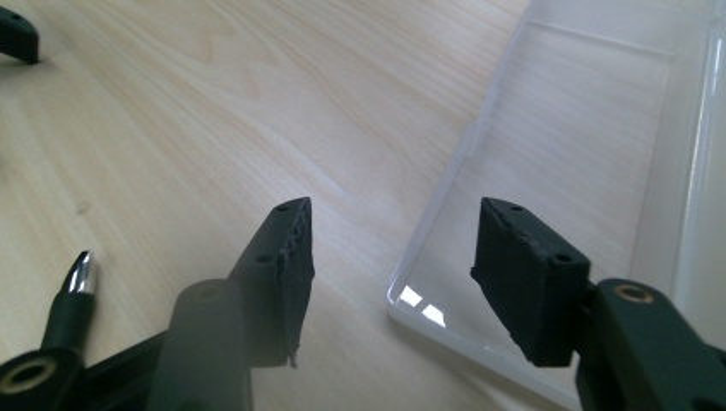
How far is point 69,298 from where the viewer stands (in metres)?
0.123

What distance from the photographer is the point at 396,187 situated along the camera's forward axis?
0.486 ft

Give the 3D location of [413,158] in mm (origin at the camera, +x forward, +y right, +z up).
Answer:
(155, 21, 19)

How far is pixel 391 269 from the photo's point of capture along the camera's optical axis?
0.132m

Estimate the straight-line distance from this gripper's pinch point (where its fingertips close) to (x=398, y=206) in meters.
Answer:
0.032

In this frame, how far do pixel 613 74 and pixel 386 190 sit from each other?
123 mm

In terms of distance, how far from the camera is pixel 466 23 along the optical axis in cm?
19.6

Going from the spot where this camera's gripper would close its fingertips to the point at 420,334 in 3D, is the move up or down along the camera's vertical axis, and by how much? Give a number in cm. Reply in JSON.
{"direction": "down", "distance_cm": 3.6}

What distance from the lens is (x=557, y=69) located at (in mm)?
175

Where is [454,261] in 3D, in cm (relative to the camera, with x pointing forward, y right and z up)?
(13.2, 3.3, -2.0)

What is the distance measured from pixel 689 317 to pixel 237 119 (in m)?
0.188

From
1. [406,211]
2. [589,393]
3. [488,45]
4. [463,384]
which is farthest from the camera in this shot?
[488,45]

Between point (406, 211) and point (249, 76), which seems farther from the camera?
point (249, 76)

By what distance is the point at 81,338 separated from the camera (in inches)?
4.77

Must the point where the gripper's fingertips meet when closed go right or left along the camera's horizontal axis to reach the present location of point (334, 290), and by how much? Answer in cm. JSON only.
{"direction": "left", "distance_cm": 1.8}

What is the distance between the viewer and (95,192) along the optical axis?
157mm

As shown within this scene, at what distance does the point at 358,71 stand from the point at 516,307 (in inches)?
5.48

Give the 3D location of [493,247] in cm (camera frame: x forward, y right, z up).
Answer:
(8.9, 3.1, -1.0)

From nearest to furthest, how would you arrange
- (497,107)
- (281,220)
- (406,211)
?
(281,220), (406,211), (497,107)

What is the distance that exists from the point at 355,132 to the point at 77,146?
0.128m

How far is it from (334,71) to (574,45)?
0.390 feet

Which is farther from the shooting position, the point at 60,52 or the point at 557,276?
the point at 60,52

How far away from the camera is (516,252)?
0.079m

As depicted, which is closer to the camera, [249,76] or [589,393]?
[589,393]

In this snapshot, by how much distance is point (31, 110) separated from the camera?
0.184 metres

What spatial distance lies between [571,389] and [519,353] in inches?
0.66

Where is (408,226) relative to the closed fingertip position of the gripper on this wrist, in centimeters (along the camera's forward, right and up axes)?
(2.7, 0.8, -0.2)
